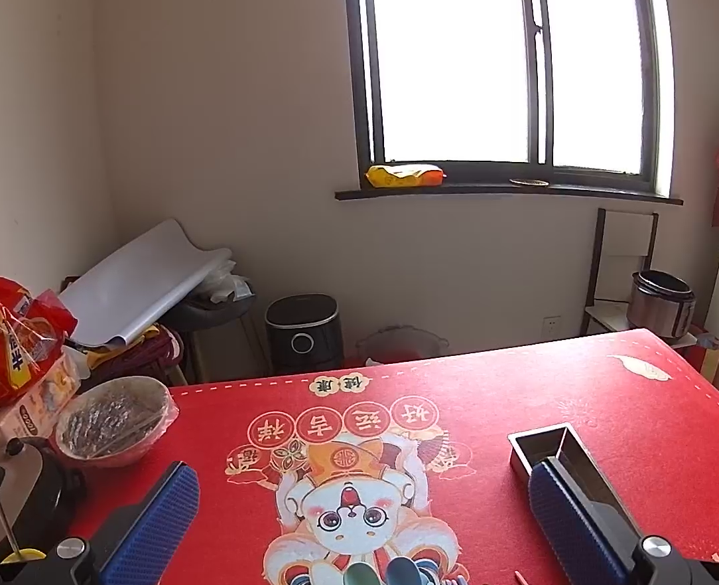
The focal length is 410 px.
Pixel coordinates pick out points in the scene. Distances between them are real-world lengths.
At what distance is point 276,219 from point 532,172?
98.3 cm

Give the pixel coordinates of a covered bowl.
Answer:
(115, 421)

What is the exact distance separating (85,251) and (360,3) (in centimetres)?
118.8

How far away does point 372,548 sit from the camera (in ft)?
1.255

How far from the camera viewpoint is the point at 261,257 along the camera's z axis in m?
1.347

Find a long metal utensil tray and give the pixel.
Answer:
(553, 451)

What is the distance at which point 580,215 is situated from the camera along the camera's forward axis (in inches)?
55.98

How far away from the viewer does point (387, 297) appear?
144.5 centimetres

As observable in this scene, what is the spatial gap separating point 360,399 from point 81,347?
2.096 ft

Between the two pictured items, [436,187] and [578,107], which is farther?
[578,107]

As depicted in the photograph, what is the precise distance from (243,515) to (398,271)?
3.555 ft

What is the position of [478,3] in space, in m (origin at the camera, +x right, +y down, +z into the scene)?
(0.436, -1.104, 1.211)

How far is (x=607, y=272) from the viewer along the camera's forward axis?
1523mm

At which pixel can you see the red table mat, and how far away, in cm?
(662,435), 47.6 cm

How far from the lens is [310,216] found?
1.322 metres

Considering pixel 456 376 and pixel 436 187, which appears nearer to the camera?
pixel 456 376

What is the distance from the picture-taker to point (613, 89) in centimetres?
138.4

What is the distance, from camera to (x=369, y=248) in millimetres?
1378

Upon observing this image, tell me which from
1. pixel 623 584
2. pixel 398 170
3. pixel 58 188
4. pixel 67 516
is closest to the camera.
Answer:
pixel 623 584

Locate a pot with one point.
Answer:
(9,501)

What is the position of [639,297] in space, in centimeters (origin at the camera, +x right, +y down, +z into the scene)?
(104.5, -1.4, 127.2)
